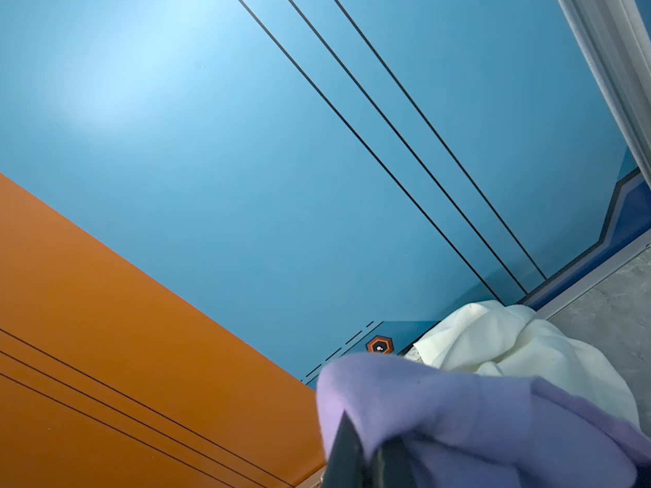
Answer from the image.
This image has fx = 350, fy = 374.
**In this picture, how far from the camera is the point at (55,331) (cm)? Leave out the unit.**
54.6

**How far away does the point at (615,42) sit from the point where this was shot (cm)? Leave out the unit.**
32.2

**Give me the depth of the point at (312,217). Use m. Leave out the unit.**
0.460

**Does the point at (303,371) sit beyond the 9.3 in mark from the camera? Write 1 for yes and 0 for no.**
1

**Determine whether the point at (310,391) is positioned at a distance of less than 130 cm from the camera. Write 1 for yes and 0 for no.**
1

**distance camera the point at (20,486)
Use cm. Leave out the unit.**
70.4

